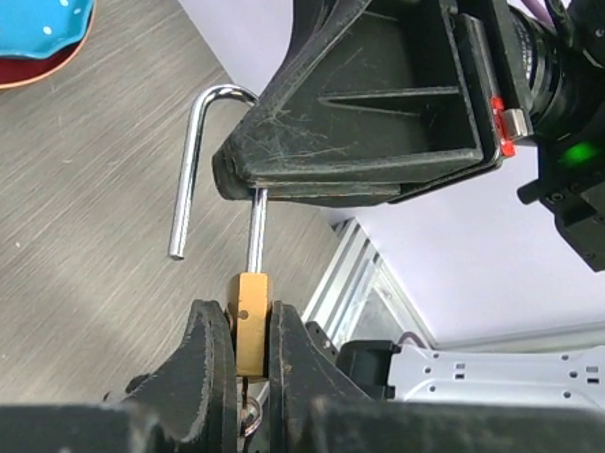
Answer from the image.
Could you check which is nearer to the camera, the surface at 111,240 or the surface at 259,18?
=> surface at 111,240
Could you check which is nearer to the camera, the surface at 457,333 or the surface at 19,38?
=> surface at 19,38
the depth at the surface at 226,256 (centimeters)? Number only.
=> 60.8
Hey, which is nearer the camera, the surface at 191,226 or the surface at 248,135?
=> surface at 248,135
What is the Euclidean distance between the surface at 191,226 and the surface at 226,256 (centimeters)? Number only.
=> 5.7
Q: distance between the surface at 248,135 and the surface at 457,333 (centimeters)? Number only.
=> 84.9
